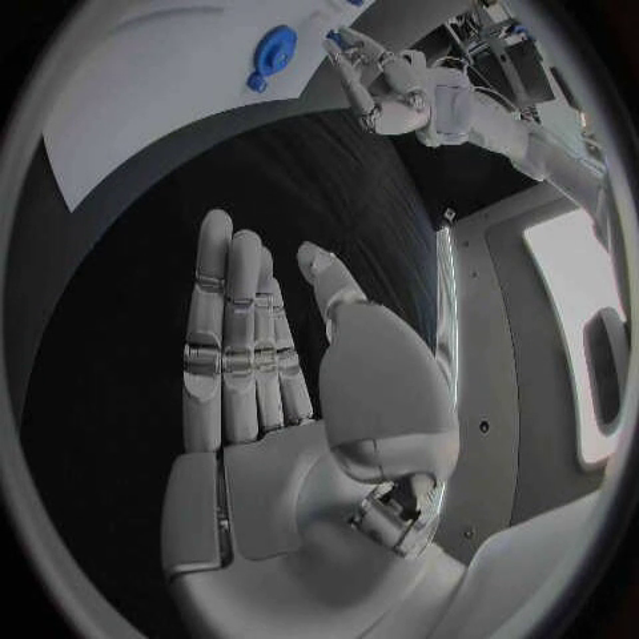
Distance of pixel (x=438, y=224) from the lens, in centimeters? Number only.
254.3
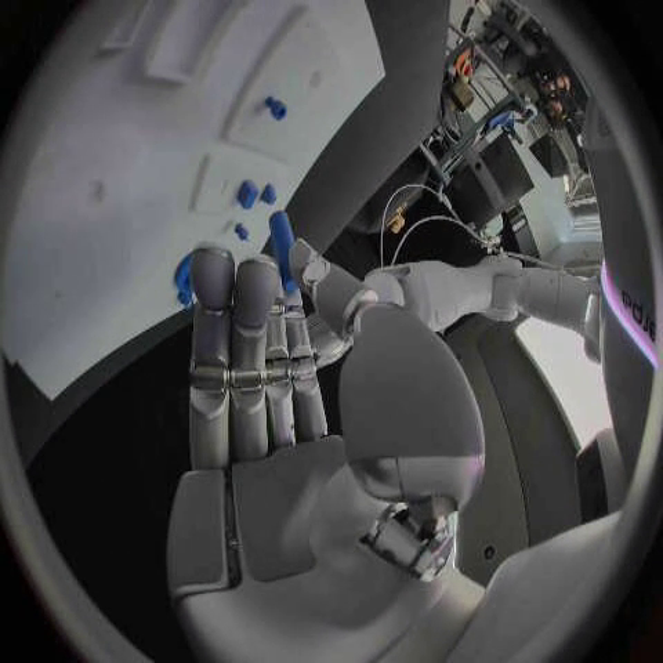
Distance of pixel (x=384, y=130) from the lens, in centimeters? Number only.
27.8
